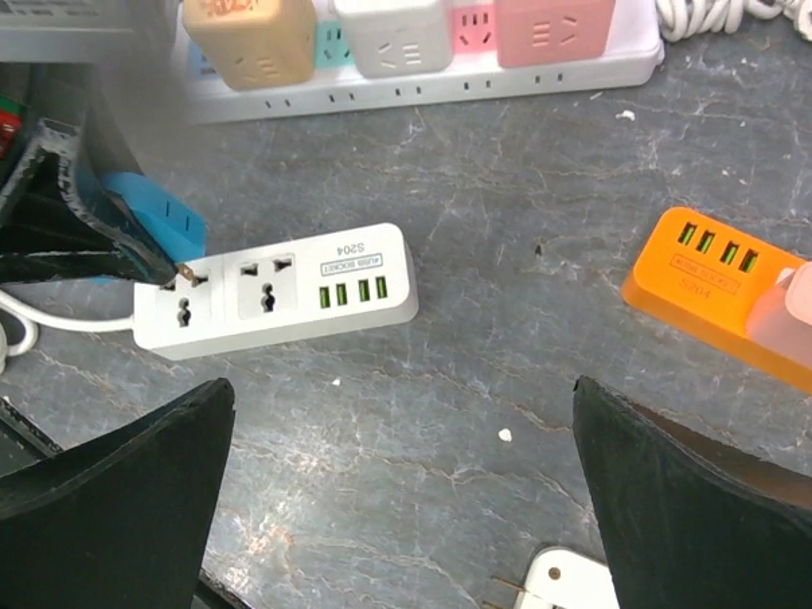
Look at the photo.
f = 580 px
Keeping the gripper fixed, to line up with it the orange power strip would have to be pushed in this view to the left.
The sideways direction that takes the gripper away from the pink charger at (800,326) is left.
In image coordinates, the gripper lies on the following side of the white adapter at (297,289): right.
